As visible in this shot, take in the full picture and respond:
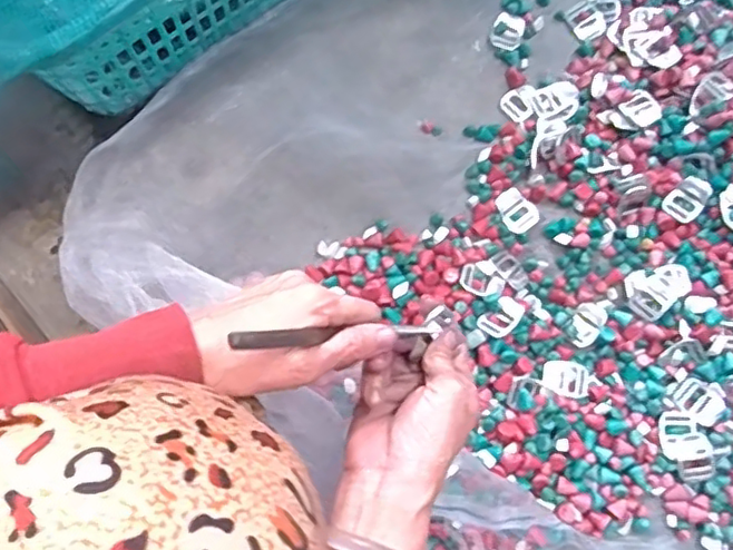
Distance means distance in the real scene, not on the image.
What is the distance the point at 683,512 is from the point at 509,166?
330mm

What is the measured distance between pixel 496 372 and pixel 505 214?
14.8 cm

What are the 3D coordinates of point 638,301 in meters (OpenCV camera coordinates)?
(0.238, 0.023, 0.584)

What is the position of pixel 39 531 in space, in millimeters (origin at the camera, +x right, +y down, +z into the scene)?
(-65, 51, 133)

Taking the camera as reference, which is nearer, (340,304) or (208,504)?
(208,504)

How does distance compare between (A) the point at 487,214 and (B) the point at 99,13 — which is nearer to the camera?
(B) the point at 99,13

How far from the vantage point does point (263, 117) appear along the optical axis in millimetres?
615

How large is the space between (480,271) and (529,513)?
21.3 cm

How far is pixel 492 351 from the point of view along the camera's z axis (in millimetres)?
563

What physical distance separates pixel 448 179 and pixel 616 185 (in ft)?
0.494

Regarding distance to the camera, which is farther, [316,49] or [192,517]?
[316,49]

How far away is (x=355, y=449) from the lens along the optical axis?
37.5 centimetres

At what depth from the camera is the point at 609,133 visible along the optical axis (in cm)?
62.0

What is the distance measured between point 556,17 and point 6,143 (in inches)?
21.22

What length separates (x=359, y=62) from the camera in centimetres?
64.2

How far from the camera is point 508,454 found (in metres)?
0.543

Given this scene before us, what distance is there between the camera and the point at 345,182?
0.594 metres

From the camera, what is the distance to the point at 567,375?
0.569 metres

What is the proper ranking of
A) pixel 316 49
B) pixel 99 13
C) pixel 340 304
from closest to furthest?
pixel 340 304 < pixel 99 13 < pixel 316 49

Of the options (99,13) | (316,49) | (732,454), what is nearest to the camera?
(99,13)

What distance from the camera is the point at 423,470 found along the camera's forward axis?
357mm

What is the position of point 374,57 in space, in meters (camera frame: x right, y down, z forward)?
(0.008, -0.210, 0.646)

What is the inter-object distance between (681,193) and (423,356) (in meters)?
0.329
